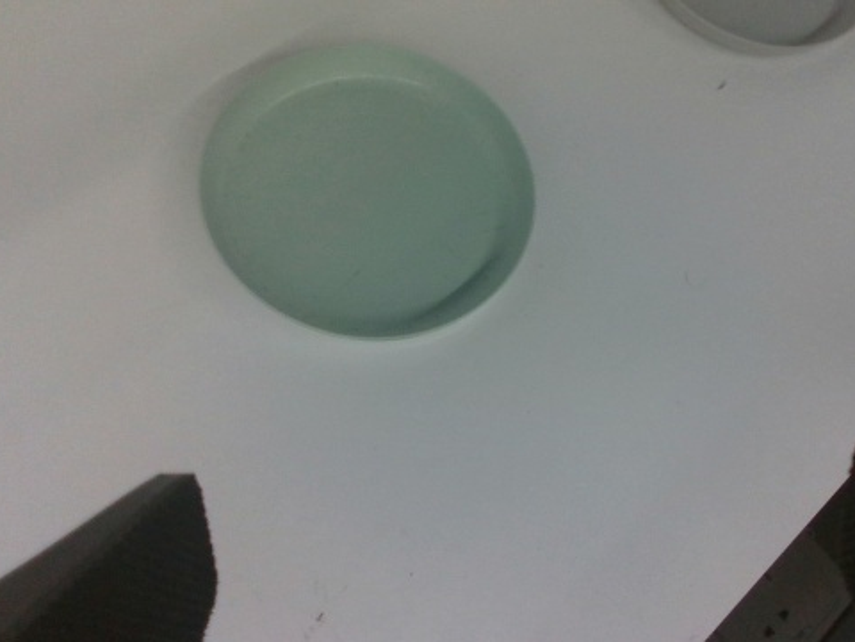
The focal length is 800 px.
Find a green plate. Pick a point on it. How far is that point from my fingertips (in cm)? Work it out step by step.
Where the fingertips would meet: pixel (523, 519), depth ≈ 11.9 cm
Green plate: pixel (369, 177), depth ≈ 47.8 cm
Forward = object depth - fingertip depth = 47.8 - 11.9 = 35.9 cm
Right of the fingertips ≈ -8.0 cm
Down from the fingertips ≈ -11.6 cm
Total distance = √(forward² + right² + down²) = √(35.9² + (-8.0)² + (-11.6)²) = 38.6 cm
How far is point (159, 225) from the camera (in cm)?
44.9
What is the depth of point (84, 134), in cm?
46.3
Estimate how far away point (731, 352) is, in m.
0.48
